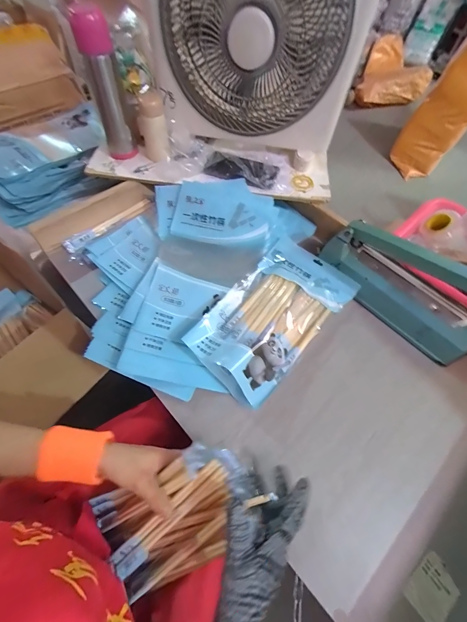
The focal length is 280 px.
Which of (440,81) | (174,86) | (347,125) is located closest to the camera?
(174,86)

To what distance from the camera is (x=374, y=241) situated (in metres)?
0.504

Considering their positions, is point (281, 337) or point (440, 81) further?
point (440, 81)

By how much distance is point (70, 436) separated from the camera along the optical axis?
13.99 inches

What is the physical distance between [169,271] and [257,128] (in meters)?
0.379

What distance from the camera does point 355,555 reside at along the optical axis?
37.7 centimetres

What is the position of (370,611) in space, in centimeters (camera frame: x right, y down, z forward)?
(16.7, 36.7, 34.8)

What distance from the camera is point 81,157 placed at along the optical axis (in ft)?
2.404

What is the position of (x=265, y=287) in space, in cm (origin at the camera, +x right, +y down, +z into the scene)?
(6.2, -4.6, 53.5)

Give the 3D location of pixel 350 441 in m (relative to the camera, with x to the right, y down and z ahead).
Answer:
(0.185, 0.206, 0.446)

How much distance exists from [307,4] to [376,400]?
0.670 metres

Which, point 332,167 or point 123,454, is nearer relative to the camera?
point 123,454

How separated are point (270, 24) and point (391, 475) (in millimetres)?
743

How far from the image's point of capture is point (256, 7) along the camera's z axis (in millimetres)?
430

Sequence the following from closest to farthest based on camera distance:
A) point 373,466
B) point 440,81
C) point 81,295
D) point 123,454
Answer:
point 123,454
point 373,466
point 81,295
point 440,81

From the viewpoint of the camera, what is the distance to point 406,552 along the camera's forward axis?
37.8cm

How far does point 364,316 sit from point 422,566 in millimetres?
375

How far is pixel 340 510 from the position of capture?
40.3 centimetres

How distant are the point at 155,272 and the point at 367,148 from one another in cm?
191.6

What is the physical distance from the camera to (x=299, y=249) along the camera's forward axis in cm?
62.2

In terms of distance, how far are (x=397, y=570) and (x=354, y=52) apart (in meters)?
0.805

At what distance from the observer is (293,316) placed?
499 millimetres

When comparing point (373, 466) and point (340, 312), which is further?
point (340, 312)
